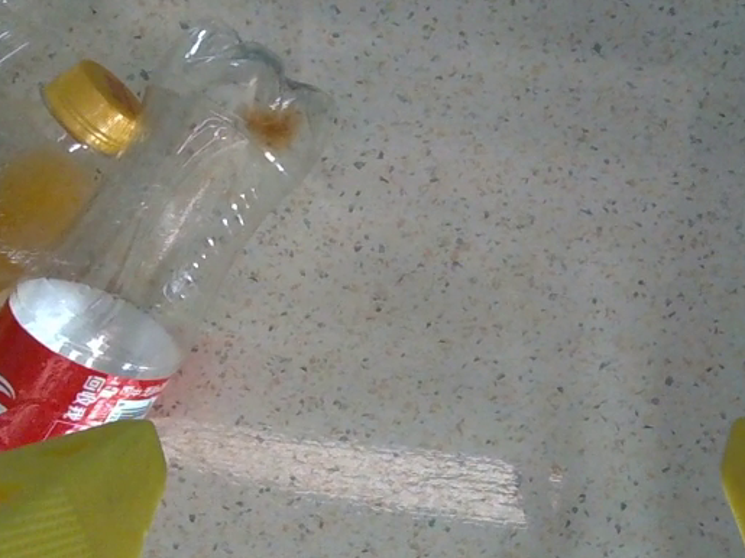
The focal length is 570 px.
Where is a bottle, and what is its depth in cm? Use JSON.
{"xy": [90, 336], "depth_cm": 18.3}
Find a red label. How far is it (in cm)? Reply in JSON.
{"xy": [29, 396], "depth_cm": 17.8}
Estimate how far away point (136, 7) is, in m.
0.235
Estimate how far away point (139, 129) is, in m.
0.190
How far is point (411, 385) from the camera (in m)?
0.241
